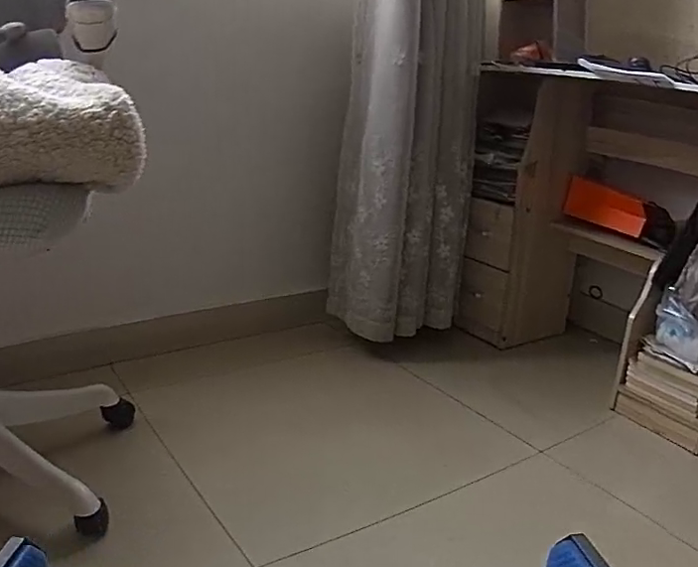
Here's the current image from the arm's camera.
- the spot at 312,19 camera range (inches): 57.5
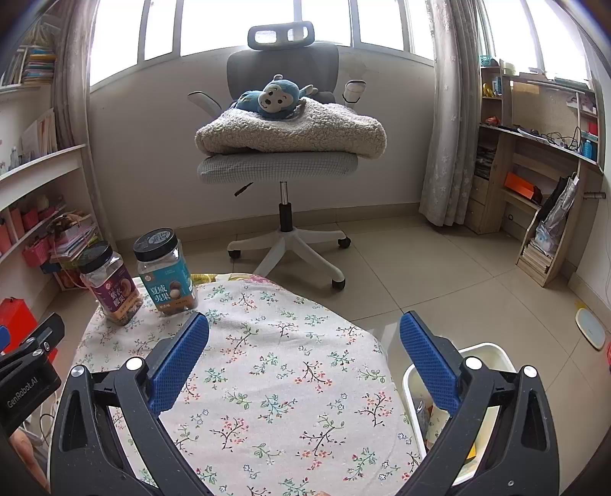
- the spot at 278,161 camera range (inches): 23.5
